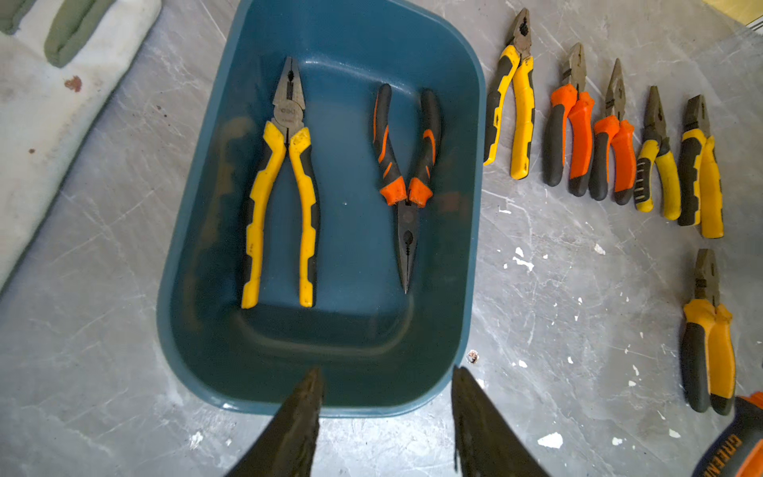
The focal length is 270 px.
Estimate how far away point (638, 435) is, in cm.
26.0
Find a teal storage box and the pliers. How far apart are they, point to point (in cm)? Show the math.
Teal storage box: at (385, 340), depth ≈ 20.7 cm
Pliers: at (284, 133), depth ≈ 19.6 cm
Gap across the image ≈ 16.5 cm
Depth gap = 20.7 − 19.6 = 1.1 cm
Total distance = √(gap across the image² + depth gap²) = √(16.5² + 1.1²) = 16.5 cm
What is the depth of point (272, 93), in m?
0.20
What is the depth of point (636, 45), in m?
0.35
